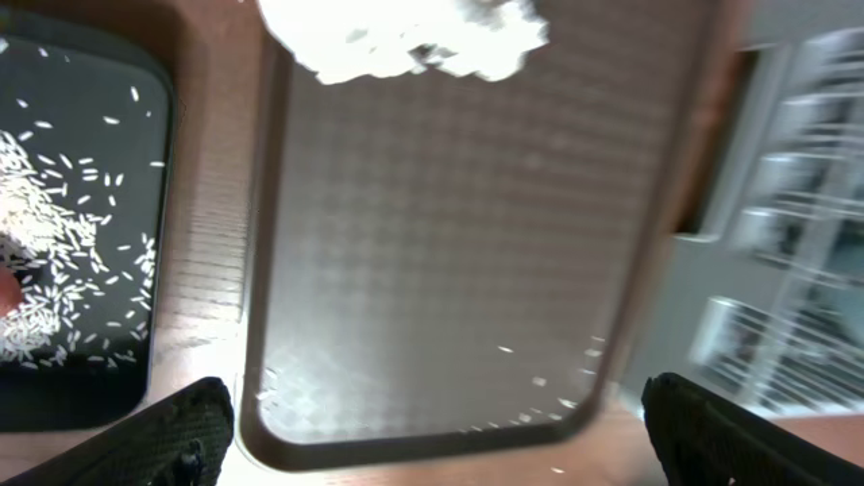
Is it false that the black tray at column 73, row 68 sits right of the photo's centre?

yes

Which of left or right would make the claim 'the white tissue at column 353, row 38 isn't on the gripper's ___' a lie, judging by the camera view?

left

